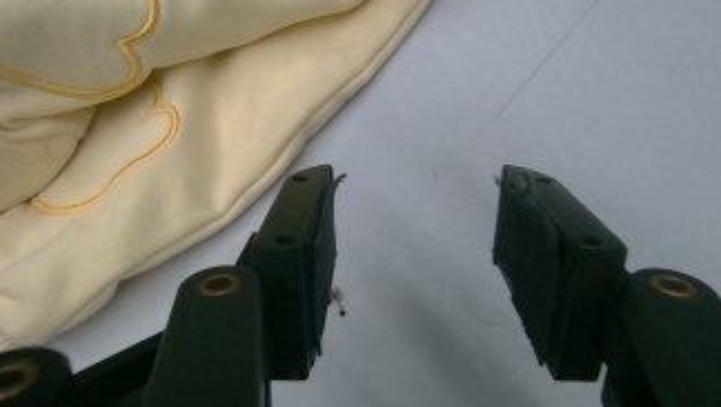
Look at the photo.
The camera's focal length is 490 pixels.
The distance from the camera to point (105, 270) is 161 mm.
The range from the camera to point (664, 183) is 151 mm.
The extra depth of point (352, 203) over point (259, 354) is 99 mm.
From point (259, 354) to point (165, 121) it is 144 mm.
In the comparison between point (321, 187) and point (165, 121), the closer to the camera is point (321, 187).
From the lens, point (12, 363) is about 64 mm away.
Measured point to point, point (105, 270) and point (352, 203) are 84 mm apart.
